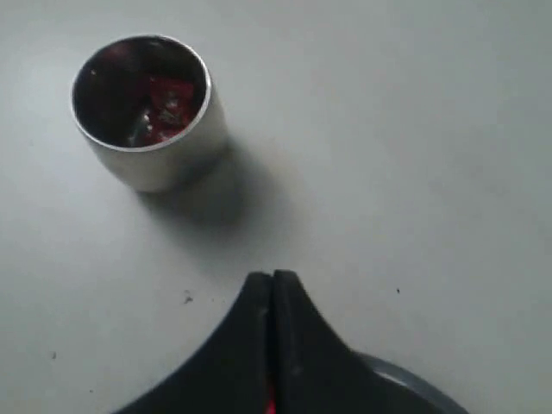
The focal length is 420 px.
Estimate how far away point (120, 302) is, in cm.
24.4
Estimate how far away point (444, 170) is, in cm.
27.4
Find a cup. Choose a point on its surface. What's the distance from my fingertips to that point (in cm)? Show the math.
Where the fingertips would meet: at (272, 301), depth: about 12.0 cm
Cup: at (116, 105), depth: about 24.2 cm
Ahead = object depth - fingertip depth = 24.2 - 12.0 = 12.2 cm
Right of the fingertips: about -8.9 cm
Down from the fingertips: about -7.9 cm
Total distance = sqrt(ahead^2 + right^2 + down^2) = sqrt(12.2^2 + (-8.9)^2 + (-7.9)^2) = 17.0 cm
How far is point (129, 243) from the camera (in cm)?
25.4
